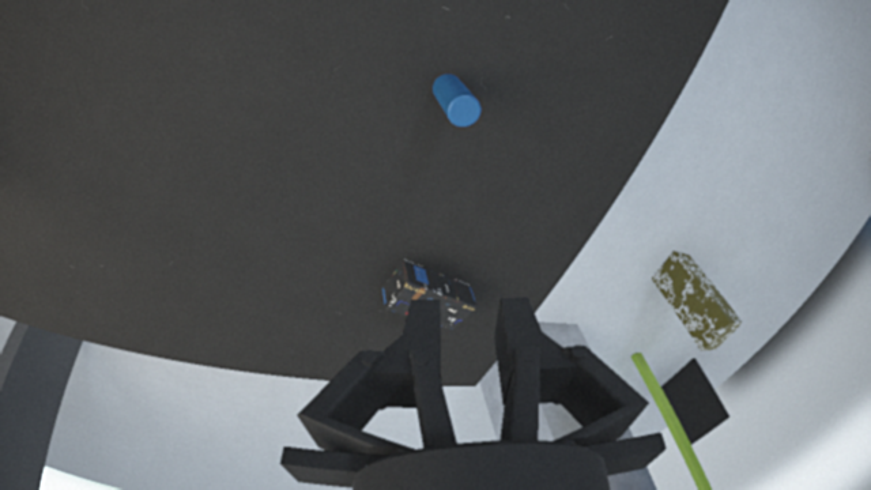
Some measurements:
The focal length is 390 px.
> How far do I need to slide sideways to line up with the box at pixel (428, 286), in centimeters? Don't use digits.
Two centimetres to the left
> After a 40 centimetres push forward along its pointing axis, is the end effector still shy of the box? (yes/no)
No
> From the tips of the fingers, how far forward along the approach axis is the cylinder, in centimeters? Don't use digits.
Fourteen centimetres
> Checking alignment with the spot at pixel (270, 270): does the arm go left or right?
Left
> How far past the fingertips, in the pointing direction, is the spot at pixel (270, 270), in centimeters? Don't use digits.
Seventeen centimetres
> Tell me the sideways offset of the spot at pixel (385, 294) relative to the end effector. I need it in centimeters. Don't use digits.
Six centimetres to the left
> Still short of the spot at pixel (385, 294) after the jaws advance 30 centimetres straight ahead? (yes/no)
No
